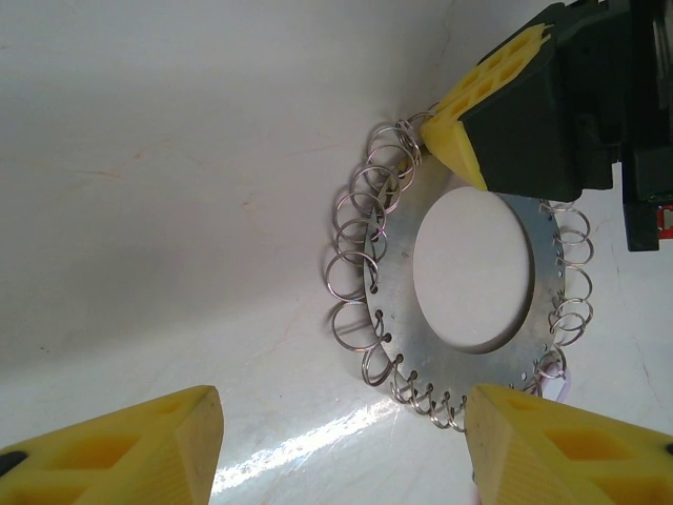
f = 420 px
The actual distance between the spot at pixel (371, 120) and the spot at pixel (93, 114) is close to 11.5 cm.
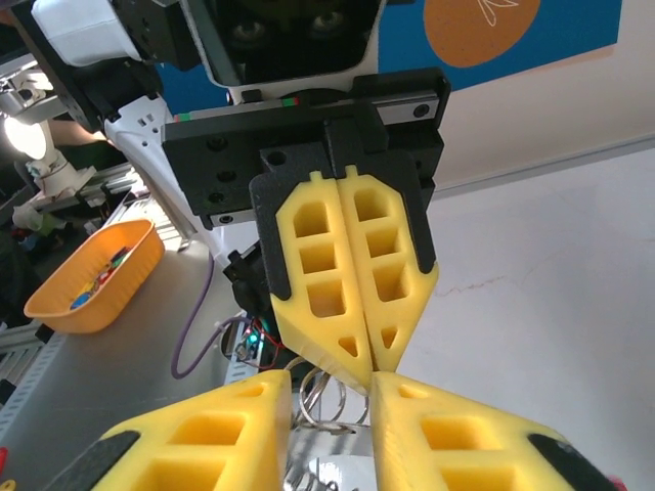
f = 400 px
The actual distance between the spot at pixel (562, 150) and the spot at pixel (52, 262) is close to 309.8 cm.
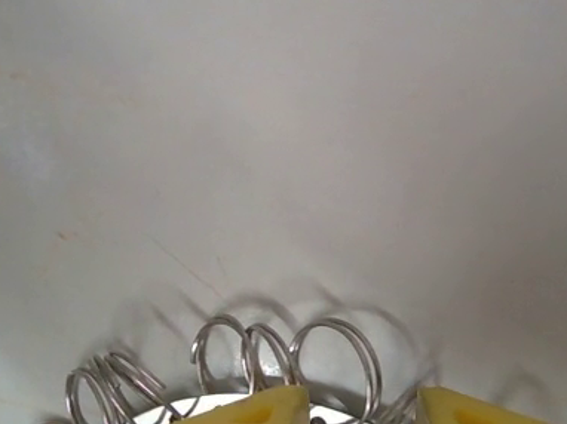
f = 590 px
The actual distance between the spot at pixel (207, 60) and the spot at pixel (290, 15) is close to 2.2 cm.
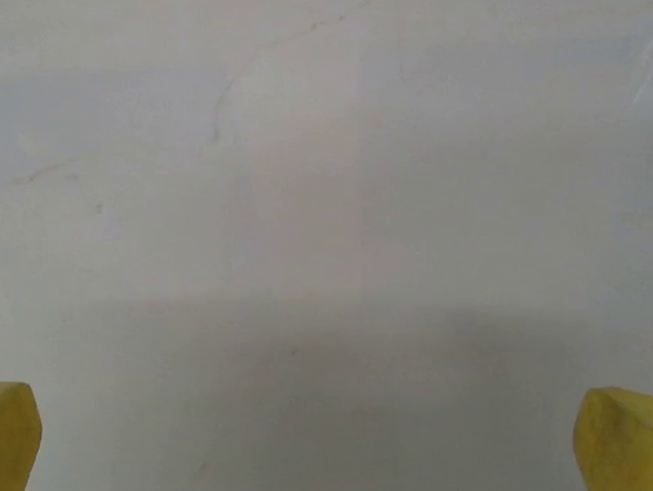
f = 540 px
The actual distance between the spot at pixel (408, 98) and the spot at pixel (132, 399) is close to 17.8 cm.
